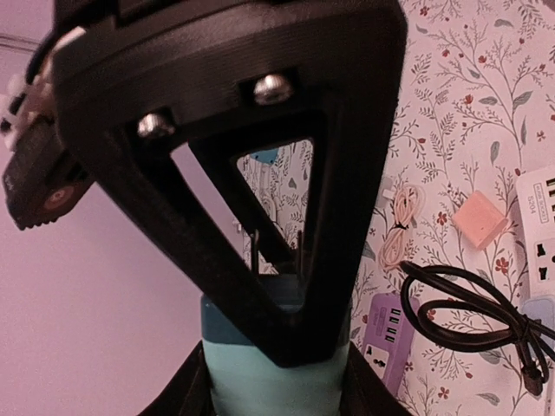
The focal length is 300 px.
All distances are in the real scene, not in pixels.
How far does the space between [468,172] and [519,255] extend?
105mm

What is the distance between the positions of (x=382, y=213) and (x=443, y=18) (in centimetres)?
29.3

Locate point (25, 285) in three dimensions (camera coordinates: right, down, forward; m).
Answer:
(-0.452, 0.148, 0.391)

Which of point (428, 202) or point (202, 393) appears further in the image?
point (428, 202)

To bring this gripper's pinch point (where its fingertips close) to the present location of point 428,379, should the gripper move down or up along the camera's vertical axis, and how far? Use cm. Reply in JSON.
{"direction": "down", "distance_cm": 13.9}

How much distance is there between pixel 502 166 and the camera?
237 millimetres

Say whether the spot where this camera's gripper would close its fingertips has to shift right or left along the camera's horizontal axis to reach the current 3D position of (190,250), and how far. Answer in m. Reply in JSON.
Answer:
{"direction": "left", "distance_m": 0.017}

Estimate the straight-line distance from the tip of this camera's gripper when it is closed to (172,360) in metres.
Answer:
0.515

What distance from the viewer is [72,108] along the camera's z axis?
0.041m

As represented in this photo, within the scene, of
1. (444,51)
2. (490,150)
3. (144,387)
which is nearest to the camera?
(490,150)

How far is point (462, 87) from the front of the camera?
285 millimetres

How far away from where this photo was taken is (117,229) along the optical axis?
1.753ft

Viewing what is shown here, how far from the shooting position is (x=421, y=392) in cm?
25.5

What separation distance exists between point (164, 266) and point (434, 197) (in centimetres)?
49.8

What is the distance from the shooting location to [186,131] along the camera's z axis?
1.88 inches

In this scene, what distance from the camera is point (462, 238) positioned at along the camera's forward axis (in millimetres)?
266

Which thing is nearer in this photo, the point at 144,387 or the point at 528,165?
the point at 528,165

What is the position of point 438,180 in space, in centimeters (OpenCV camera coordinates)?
(18.7, -2.6, 30.3)

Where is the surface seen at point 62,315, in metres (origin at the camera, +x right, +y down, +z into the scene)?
(-0.383, 0.201, 0.414)

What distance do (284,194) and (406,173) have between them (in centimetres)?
27.3

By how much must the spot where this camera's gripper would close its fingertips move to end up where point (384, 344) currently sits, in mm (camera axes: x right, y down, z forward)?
(120, 102, 193)

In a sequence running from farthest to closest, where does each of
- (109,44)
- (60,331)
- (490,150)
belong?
(60,331)
(490,150)
(109,44)

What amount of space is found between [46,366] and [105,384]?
11.5 centimetres

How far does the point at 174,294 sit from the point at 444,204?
0.501 m

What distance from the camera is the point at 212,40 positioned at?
0.125ft

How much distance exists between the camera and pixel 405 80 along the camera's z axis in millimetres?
365
